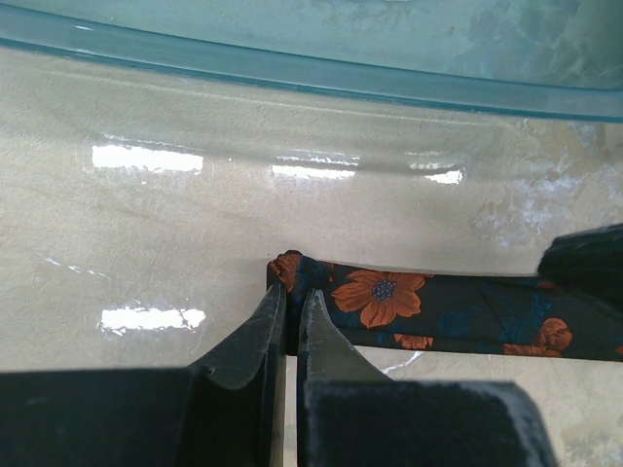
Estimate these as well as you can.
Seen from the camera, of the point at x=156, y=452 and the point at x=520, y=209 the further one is the point at x=520, y=209.
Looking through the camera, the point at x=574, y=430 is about 0.22 m away.
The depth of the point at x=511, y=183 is 0.21 m.
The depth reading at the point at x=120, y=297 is 0.18 m.
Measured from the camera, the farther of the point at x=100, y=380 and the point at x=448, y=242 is the point at x=448, y=242.
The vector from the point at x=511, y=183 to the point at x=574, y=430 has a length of 0.15 m.
